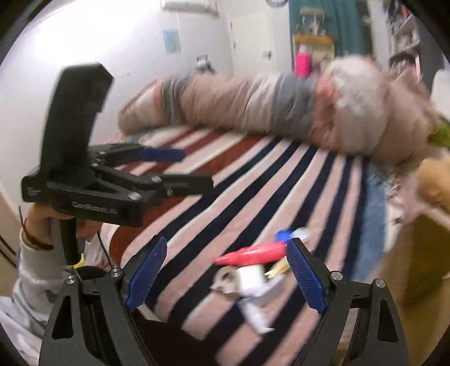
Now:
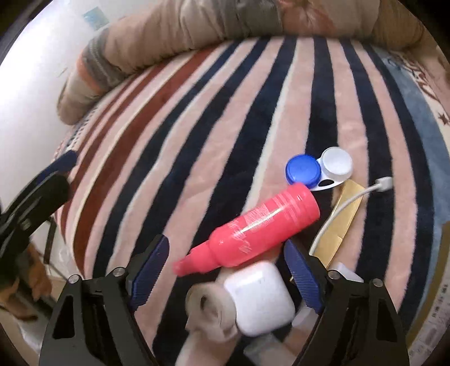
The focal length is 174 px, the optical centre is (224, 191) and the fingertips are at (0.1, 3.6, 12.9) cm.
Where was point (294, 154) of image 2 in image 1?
[282, 228]
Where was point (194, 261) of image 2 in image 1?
[228, 256]
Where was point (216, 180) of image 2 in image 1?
[242, 229]
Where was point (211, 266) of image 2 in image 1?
[235, 261]
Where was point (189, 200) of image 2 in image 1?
[227, 233]
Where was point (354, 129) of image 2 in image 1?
[318, 222]
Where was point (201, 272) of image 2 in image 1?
[228, 263]
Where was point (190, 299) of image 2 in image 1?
[219, 273]
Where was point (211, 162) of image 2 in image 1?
[242, 220]
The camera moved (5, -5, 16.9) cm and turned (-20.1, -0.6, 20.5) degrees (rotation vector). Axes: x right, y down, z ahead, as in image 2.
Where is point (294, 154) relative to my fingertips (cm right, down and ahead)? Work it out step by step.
Match in image 1: (282, 228)
Lens distortion: too large to triangulate
Estimated depth ≈ 14.9 cm
Right of the camera ≈ 6.4 cm
Down from the camera ≈ -3.5 cm
From the fingertips = (right, down, depth) - fingertips = (6.4, -3.5, 14.9) - (0.1, 3.6, 12.9) = (6.3, -7.1, 2.0) cm
If I closed now, would that point be between the fingertips? no
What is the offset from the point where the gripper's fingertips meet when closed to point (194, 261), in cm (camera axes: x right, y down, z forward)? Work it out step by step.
Match in image 1: (228, 256)
Lens distortion: small
Without the rotation = (228, 256) rotated by (20.1, 0.6, -20.5) degrees = (240, 188)
Parallax in y = 188 - 261 = -73 px
Pixels from centre = 188 - 191 = -3 px
Depth = (focal length × move down - pixels from centre × move ahead) / parallax = (174 × (-5) - (-3) × 16.9) / (-73) = (-870 - (-50.7)) / (-73) = -819.3 / (-73) = 11.2 cm
Right of the camera ≈ -2.1 cm
Down from the camera ≈ 4.8 cm
From the fingertips = (right, down, depth) - fingertips = (-2.1, 4.8, 11.2) - (0.1, 3.6, 12.9) = (-2.2, 1.2, -1.7) cm
If I closed now, would that point be between the fingertips? maybe
